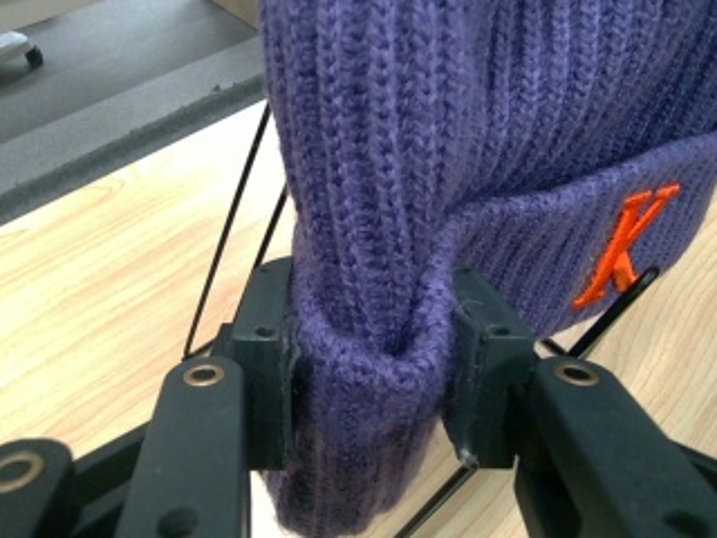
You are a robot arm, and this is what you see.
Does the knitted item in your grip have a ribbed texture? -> Yes, the knitted item has a ribbed texture.
what is distance of the folded cuff at x=375, y=368 to the camera -> It's 2.9 in away.
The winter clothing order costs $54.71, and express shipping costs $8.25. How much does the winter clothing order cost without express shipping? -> The winter clothing order costs $54.71.
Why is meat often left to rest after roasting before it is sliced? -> Resting helps the meat hold on to more of its juices when it is cut.
How far away from the viewer does the spot at pixel x=632, y=232 sit? -> Close to 4.6 in.
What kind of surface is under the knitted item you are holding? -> A light wood-grain surface.
So how far away from us is the spot at pixel x=666, y=330 in this picture? -> Looks like 13.4 in.
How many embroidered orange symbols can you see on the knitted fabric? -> One.
